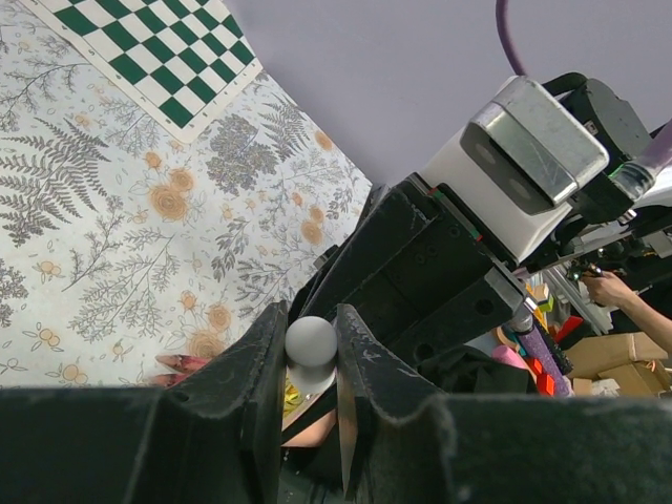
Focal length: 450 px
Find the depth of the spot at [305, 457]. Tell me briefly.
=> From the lens, the spot at [305, 457] is about 450 mm away.
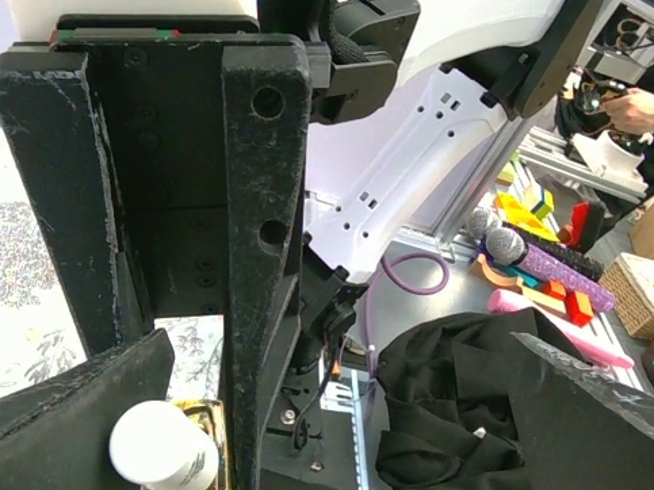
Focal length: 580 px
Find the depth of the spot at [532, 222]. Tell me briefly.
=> From the lens, the spot at [532, 222] is about 1035 mm away.
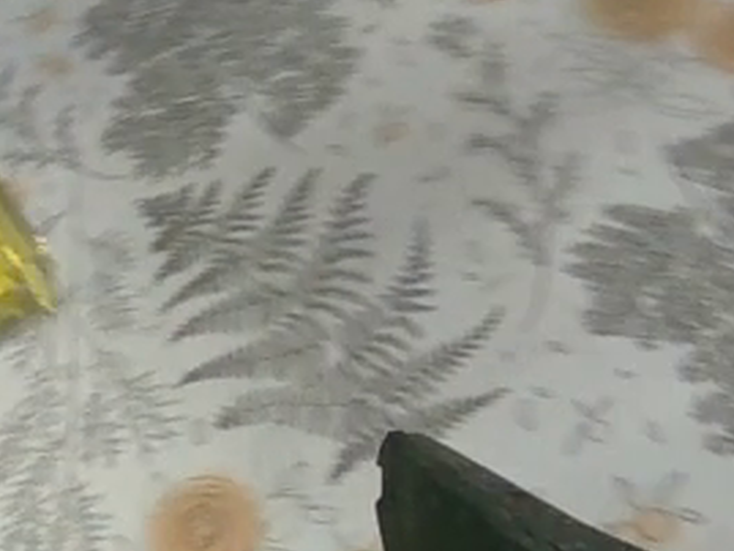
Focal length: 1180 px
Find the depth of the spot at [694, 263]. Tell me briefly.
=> From the lens, the spot at [694, 263] is about 392 mm away.
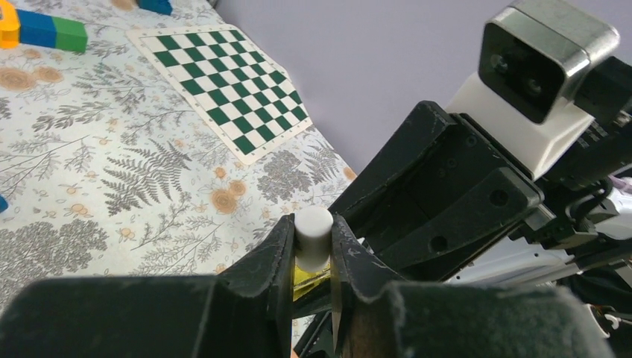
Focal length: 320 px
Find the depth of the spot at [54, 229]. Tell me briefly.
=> From the lens, the spot at [54, 229] is about 356 mm away.
